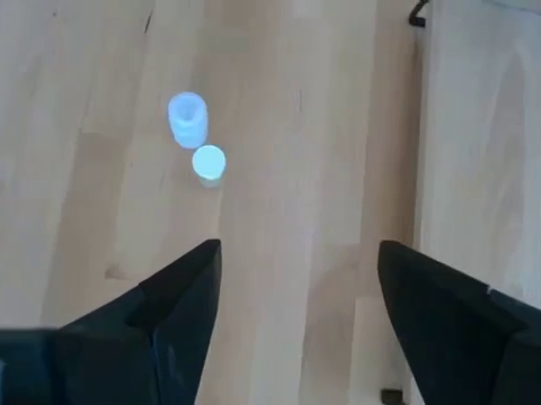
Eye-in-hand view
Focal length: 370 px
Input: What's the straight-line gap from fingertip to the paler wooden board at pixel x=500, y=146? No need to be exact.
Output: Approximately 335 mm
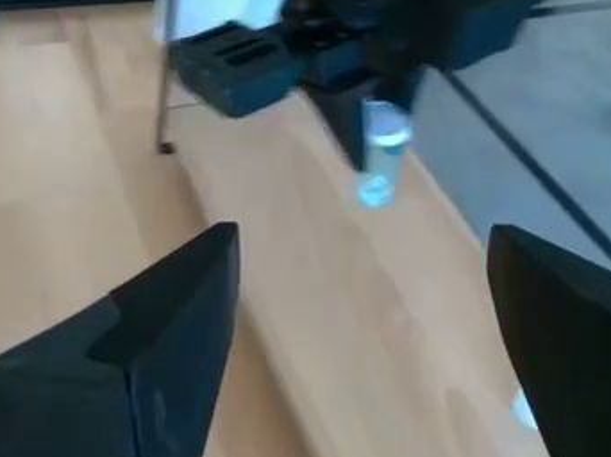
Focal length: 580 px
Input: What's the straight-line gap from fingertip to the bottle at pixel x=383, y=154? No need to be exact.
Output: Approximately 211 mm
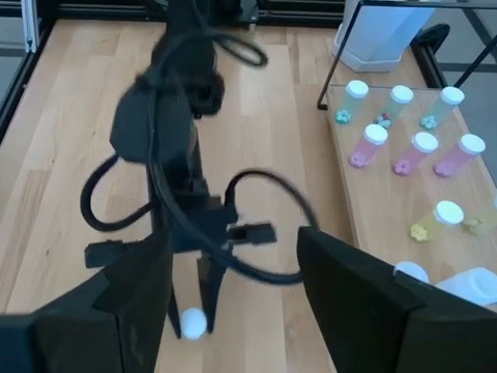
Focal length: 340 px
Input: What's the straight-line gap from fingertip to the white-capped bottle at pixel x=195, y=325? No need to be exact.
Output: Approximately 250 mm
